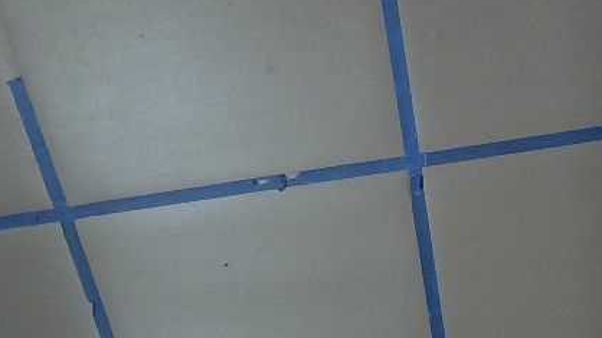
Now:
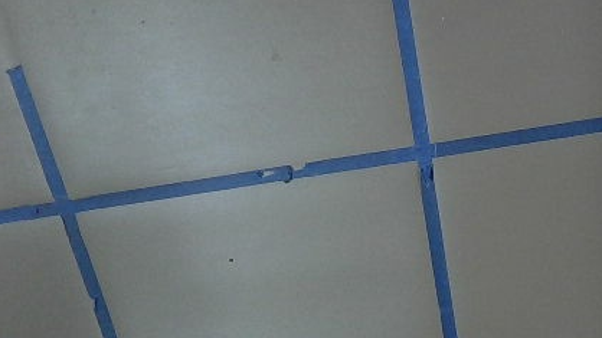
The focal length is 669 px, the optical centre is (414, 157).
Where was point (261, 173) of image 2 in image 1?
[256, 181]
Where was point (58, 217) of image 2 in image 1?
[57, 224]
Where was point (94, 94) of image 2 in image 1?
[93, 104]
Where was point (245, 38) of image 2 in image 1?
[241, 51]
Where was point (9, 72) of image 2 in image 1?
[9, 83]
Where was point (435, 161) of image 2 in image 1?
[425, 170]
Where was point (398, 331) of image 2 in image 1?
[388, 333]
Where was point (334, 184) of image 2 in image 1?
[327, 192]
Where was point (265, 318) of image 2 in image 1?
[259, 321]
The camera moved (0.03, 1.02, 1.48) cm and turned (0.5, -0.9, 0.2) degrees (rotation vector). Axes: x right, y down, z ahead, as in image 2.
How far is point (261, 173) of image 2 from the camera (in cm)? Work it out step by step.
In image 1: (256, 181)
Lens distortion: small
With the camera's turn undone = (256, 181) rotated by (-0.5, 0.9, -0.2) degrees = (267, 187)
Parallax in y = 187 − 173 = 14 px
Pixels from centre = 187 − 157 = 30 px
Depth = (focal length × move down − pixels from centre × move ahead) ÷ parallax = (669 × 1.02 − 30 × 1.48) ÷ 14 = (682.38 − 44.4) ÷ 14 = 637.98 ÷ 14 = 45.6 cm
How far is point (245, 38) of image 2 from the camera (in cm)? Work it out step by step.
In image 1: (241, 51)
Lens distortion: small
With the camera's turn undone = (241, 51) rotated by (-0.5, 0.9, -0.2) degrees = (252, 58)
Parallax in y = 58 − 38 = 20 px
Pixels from centre = 58 − 157 = -99 px
Depth = (focal length × move down − pixels from centre × move ahead) ÷ parallax = (669 × 1.02 − (-99) × 1.48) ÷ 20 = (682.38 − (-146.52)) ÷ 20 = 828.9 ÷ 20 = 41.4 cm
